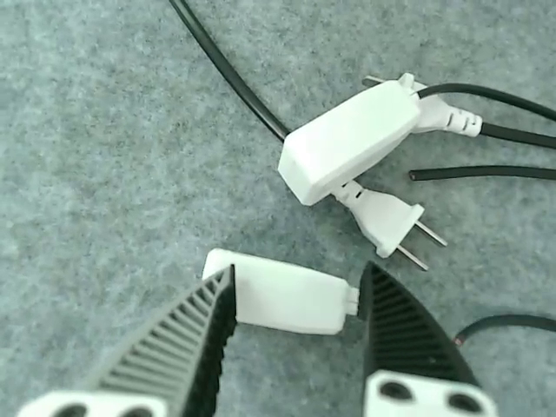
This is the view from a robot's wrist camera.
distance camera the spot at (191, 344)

9.0 centimeters.

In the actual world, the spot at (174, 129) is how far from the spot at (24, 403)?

11.5 centimeters.

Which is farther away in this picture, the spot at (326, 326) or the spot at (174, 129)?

The spot at (174, 129).

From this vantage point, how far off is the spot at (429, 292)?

16.7 centimeters.

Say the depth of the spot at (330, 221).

16.4 centimeters.

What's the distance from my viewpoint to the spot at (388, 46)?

18.0 centimeters.

